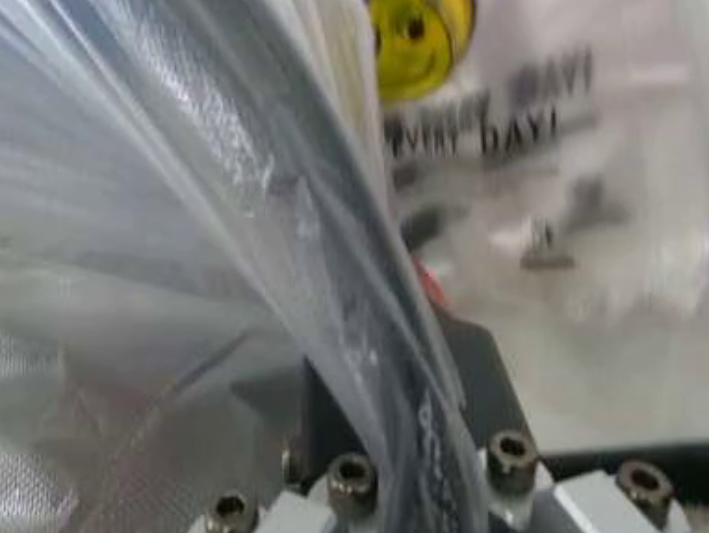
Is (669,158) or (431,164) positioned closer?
(669,158)

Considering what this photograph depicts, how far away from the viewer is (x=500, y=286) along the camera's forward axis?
18.13 inches

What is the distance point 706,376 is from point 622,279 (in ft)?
0.406

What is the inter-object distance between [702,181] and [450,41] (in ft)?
0.514

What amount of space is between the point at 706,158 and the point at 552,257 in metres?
0.110

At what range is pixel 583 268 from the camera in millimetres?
406

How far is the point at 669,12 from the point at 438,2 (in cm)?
13.1

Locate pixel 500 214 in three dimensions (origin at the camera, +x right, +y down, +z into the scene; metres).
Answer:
(0.100, -0.026, 0.428)

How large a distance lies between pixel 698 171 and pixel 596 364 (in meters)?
0.177

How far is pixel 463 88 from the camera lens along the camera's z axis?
1.312ft

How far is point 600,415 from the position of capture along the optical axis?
0.498m

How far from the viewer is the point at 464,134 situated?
414 mm

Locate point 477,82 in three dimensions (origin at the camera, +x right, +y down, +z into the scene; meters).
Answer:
(0.077, -0.086, 0.392)

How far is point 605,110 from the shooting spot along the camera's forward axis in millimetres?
355

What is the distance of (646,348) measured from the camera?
18.18 inches

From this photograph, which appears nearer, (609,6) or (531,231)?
(609,6)

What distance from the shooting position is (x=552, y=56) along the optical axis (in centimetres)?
36.2

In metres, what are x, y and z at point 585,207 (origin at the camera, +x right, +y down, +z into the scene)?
(0.144, -0.027, 0.390)

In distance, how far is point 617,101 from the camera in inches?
13.71

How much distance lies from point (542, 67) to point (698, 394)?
23.5 cm
